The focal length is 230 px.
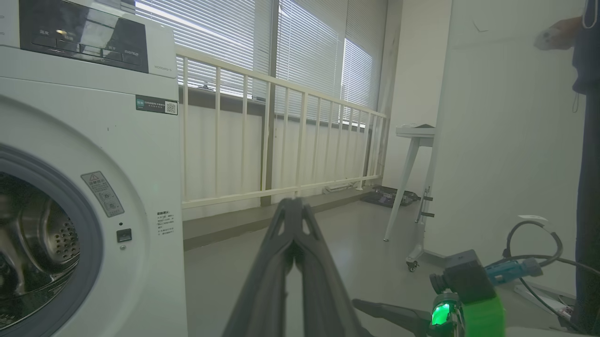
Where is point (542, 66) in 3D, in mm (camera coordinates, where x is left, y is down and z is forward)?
(-881, -357, 787)

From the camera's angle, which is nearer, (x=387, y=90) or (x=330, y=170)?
(x=330, y=170)

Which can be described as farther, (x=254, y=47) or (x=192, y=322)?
(x=254, y=47)

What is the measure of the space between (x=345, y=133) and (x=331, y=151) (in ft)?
0.824

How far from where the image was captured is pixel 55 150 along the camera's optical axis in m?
0.306

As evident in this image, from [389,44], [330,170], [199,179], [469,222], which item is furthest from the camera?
[389,44]

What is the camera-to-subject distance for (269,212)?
164.5 centimetres

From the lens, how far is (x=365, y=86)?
2.357 metres

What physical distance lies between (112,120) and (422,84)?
2.696m

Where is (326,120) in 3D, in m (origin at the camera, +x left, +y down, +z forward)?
(-0.215, -0.346, 1.864)

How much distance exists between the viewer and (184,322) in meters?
0.467

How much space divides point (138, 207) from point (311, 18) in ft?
5.954

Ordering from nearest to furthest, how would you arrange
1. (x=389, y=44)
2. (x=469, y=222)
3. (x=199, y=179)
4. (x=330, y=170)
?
(x=469, y=222), (x=199, y=179), (x=330, y=170), (x=389, y=44)

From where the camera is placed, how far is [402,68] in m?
2.511

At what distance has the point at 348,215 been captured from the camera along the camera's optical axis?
1.811 meters

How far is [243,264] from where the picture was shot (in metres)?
1.111

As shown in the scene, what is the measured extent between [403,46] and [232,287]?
9.046 feet

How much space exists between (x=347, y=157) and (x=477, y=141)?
1223 mm

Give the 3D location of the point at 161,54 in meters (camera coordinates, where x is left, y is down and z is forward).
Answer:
(0.247, -0.196, 0.404)

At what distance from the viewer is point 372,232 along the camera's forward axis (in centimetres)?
153.6

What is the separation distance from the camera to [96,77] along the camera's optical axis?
330 mm

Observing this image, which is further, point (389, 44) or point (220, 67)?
point (389, 44)

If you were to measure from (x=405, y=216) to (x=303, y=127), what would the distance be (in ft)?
3.718
